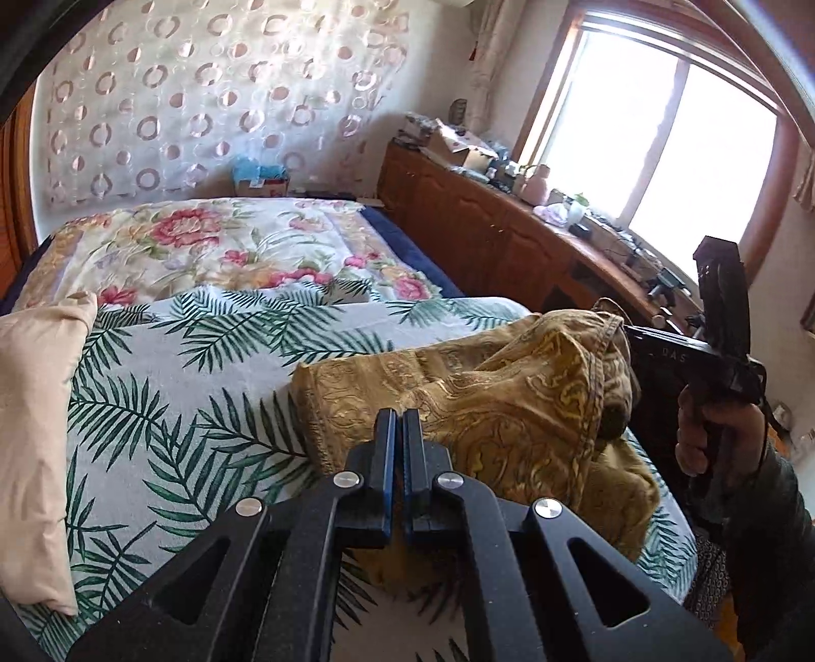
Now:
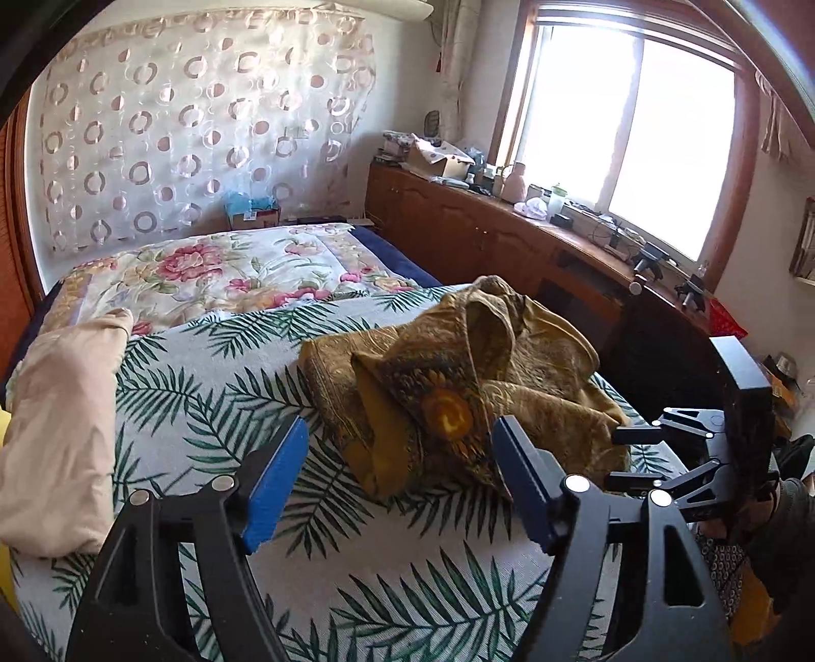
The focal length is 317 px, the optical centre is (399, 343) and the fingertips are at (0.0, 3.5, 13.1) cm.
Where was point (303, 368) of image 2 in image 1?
[297, 402]
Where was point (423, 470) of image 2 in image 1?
[438, 554]
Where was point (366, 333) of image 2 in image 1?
[378, 358]
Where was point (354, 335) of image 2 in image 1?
[363, 359]
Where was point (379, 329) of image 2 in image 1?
[395, 353]
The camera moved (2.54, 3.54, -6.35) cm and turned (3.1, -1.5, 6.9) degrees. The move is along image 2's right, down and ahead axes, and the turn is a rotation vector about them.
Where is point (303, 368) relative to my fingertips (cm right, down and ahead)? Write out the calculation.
In image 1: (297, 402)
Lens distortion: small
Without the rotation = (297, 402) rotated by (-3.1, 1.5, -6.9) degrees = (314, 431)
Parallax in y = 431 - 368 = 63 px
Pixels from centre = 431 - 343 = 88 px
Depth = (focal length * move down - pixels from centre * move ahead) / parallax = (317 * 3.54 - 88 * (-6.35)) / 63 = (1122.18 - (-558.8)) / 63 = 1680.98 / 63 = 26.7 cm
Right of the camera ≈ -8.4 cm
Down from the camera ≈ 2.2 cm
Offset = (right, down, depth) - fingertips = (-8.4, 2.2, 26.7) - (0.0, 3.5, 13.1) = (-8.4, -1.3, 13.6) cm
Would closing now pinch that exact spot? no
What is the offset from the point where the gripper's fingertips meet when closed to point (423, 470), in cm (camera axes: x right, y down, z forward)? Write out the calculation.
In image 1: (438, 554)
Lens distortion: too large to triangulate
Depth ≈ 19.2 cm
Right of the camera ≈ 1.5 cm
Down from the camera ≈ 8.1 cm
Offset = (right, down, depth) - fingertips = (1.5, 8.1, 19.2) - (0.0, 3.5, 13.1) = (1.5, 4.6, 6.1) cm
Would closing now pinch that exact spot? no
